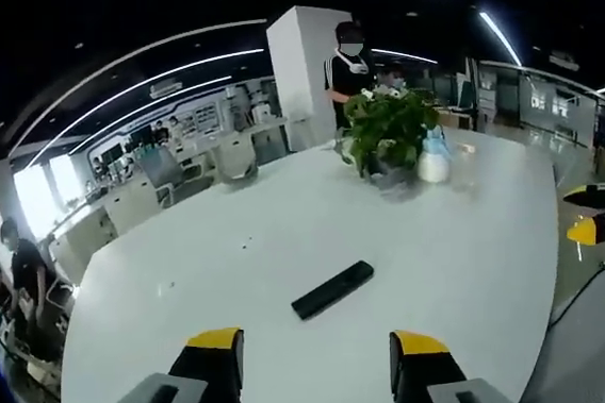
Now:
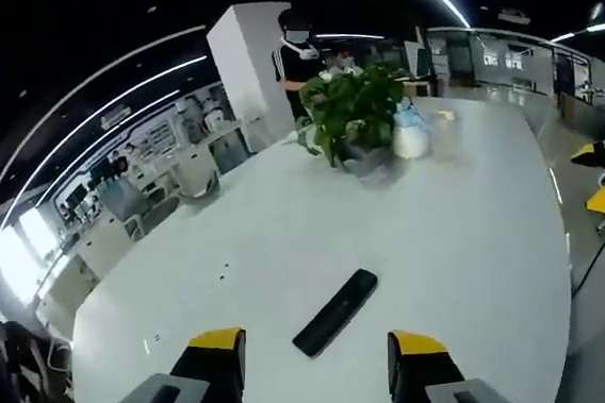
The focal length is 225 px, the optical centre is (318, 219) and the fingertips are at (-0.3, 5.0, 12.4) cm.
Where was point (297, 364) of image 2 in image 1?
[291, 325]
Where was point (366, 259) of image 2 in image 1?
[369, 253]
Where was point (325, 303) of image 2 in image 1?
[326, 281]
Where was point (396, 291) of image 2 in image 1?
[390, 287]
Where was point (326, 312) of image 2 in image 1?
[325, 287]
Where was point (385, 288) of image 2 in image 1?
[379, 281]
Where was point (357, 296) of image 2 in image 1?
[353, 281]
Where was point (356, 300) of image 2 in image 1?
[352, 283]
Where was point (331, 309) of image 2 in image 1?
[329, 286]
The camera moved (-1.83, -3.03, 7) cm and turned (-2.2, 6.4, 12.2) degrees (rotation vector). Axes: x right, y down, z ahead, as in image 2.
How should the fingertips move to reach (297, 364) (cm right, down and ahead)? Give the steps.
Same point in image 1: (291, 325)
Lens distortion: too large to triangulate
Depth by eye: about 25.2 cm
Right of the camera: about -2.7 cm
Down from the camera: about 19.2 cm
From the fingertips = (right, down, depth) - fingertips = (-2.7, 19.2, 25.2) - (-0.3, 5.0, 12.4) = (-2.4, 14.2, 12.8) cm
Is that point where the fingertips would close? no
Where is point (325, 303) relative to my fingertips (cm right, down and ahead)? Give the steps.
Same point in image 1: (326, 281)
Lens distortion: small
Without the rotation = (326, 281) rotated by (2.2, -6.4, -12.2) degrees = (313, 271)
Parallax in y = 271 - 303 = -32 px
Pixels from centre = 271 - 219 = 52 px
Depth = (focal length * move down - pixels from centre * move ahead) / parallax = (225 * (-3.03) - 52 * 7) / (-32) = (-681.75 - 364) / (-32) = -1045.75 / (-32) = 32.7 cm
Right of the camera: about 1.1 cm
Down from the camera: about 12.9 cm
From the fingertips = (right, down, depth) - fingertips = (1.1, 12.9, 32.7) - (-0.3, 5.0, 12.4) = (1.4, 7.9, 20.3) cm
Is that point where the fingertips would close? no
